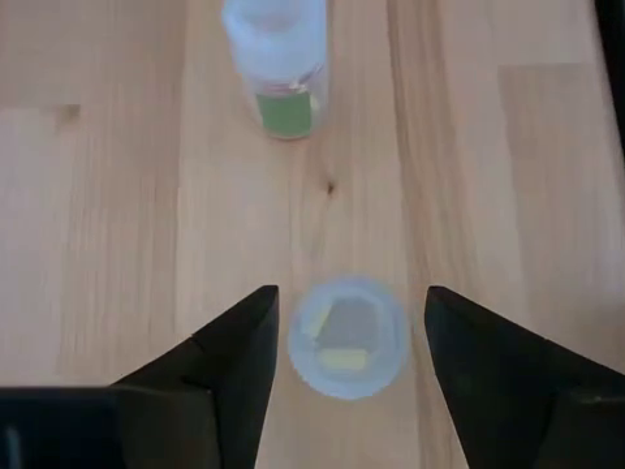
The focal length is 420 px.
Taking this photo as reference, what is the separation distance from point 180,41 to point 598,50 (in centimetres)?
19.3

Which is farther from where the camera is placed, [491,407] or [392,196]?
[392,196]

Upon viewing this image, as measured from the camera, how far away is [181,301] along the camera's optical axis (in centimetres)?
17.1

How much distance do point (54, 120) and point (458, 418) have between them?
0.665 ft

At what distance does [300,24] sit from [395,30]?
84 millimetres

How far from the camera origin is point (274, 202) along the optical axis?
179 mm

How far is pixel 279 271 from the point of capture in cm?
17.3

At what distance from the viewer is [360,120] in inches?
7.33

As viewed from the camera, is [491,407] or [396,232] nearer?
[491,407]

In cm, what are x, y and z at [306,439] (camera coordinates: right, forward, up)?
(-0.2, 15.8, -7.8)

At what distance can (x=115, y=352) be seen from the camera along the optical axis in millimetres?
168

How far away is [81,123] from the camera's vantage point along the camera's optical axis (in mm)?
190

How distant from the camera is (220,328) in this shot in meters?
0.081

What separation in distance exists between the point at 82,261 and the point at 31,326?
33 mm

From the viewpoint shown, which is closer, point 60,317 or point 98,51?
point 60,317

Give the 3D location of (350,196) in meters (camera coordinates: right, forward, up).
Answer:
(0.016, 0.179, 0.016)

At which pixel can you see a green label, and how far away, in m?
(285, 113), 0.161 m

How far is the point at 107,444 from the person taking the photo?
3.5 cm
